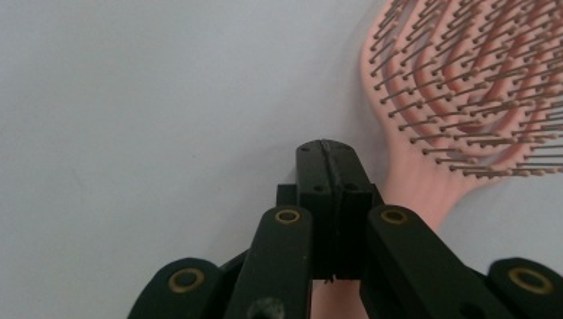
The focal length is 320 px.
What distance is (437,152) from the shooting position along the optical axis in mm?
97

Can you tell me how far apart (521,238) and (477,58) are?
7.2 cm

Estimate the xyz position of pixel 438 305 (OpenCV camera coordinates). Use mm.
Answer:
(24, 22, 48)

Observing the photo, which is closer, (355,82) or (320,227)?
(320,227)

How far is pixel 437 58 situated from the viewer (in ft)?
0.32

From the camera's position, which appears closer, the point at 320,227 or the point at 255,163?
the point at 320,227

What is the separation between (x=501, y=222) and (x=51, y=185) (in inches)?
6.45

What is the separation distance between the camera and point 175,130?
0.371 feet

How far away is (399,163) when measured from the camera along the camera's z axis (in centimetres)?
9.7

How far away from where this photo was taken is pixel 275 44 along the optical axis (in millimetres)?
116

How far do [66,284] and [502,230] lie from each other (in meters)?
0.16

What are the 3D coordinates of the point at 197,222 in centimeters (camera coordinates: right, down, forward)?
(-3.0, 2.2, 11.2)

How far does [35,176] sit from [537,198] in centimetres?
18.4

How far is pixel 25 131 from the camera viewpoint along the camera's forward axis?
0.364ft

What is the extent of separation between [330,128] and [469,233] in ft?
0.21

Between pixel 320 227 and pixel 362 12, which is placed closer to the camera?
pixel 320 227

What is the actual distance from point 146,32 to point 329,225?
0.305 feet

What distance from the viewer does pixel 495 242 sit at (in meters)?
0.12

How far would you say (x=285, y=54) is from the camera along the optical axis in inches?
4.56

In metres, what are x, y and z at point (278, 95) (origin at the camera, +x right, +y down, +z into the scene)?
(-0.001, -0.023, 0.115)

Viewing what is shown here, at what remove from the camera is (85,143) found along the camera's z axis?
4.39 inches
